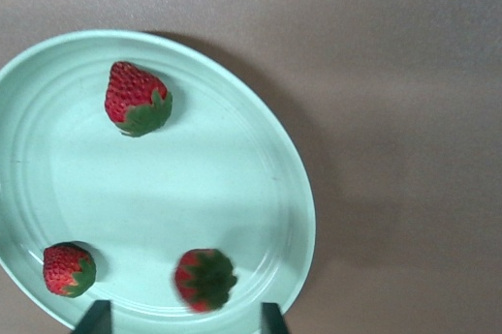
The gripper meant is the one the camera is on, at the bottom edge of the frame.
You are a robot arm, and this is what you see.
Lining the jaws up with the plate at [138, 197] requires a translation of 3.2 cm to the left and 5.3 cm up.
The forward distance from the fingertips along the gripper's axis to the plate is 6.5 cm.
